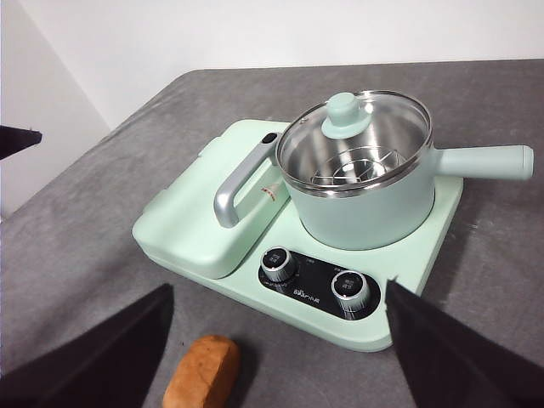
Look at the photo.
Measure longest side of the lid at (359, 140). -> About 15.3 cm
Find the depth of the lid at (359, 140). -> About 37.8 cm
